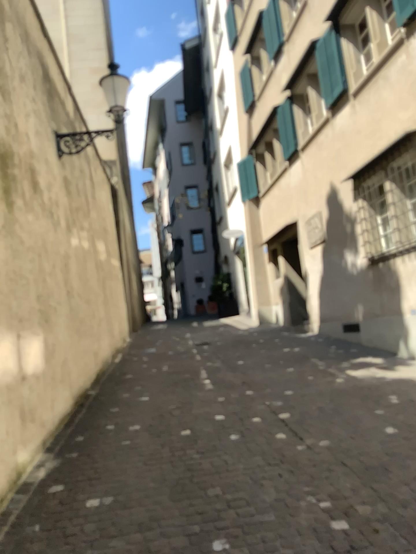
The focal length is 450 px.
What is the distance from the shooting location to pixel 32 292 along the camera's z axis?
14.4 ft

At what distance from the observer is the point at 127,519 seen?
2.87 meters

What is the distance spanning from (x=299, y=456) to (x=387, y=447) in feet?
2.31

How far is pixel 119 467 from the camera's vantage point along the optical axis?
3.66 meters

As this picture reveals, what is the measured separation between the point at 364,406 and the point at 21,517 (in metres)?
3.24

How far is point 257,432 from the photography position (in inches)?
165

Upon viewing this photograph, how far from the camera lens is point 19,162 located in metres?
4.55

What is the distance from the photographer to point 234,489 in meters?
3.15

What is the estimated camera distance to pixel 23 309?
414 cm

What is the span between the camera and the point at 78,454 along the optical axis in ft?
13.0

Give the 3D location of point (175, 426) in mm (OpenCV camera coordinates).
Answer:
(-331, 1502, 4520)

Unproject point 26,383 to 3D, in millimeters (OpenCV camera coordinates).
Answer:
(-1550, 914, 3855)

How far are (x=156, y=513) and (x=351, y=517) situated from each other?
121cm

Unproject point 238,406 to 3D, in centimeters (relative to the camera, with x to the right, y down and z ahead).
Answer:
(32, 144, 498)

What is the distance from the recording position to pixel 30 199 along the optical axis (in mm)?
4699
